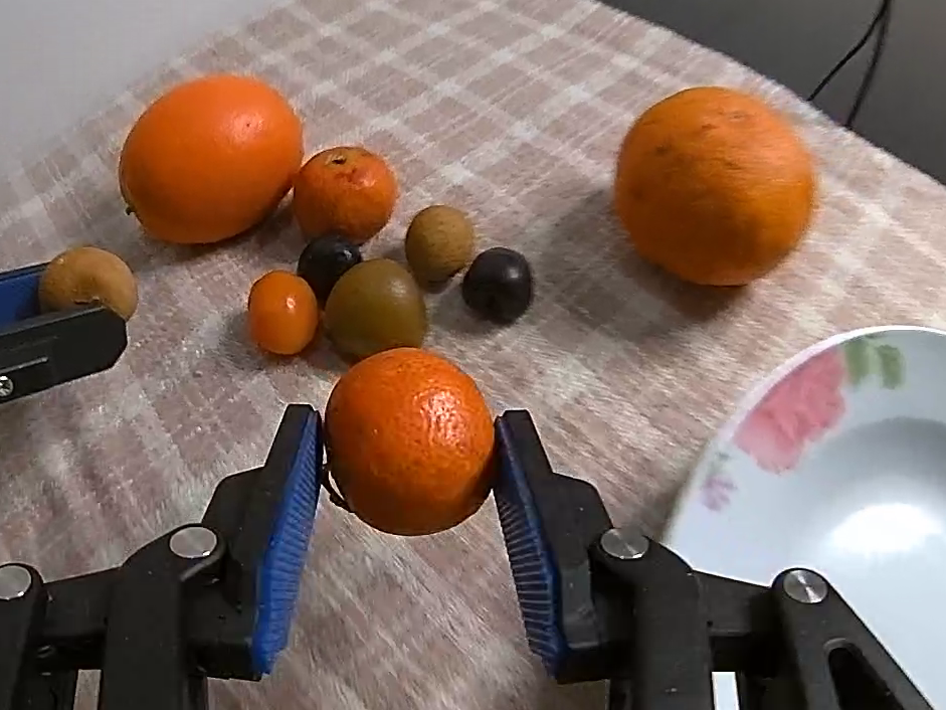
Teleop here, how wide is the tiny orange fruit at (281, 313) so I can set the jaws? Tell me briefly. 2.4 cm or so.
From the camera's point of view, is the greenish fruit at (376, 309) or the small mandarin at (407, 438) farther away? Answer in a sentence. My answer is the greenish fruit.
Which is farther out, the white flowered plate at (887, 529) or the brown fruit at (439, 241)? Answer in a sentence. The brown fruit is the more distant one.
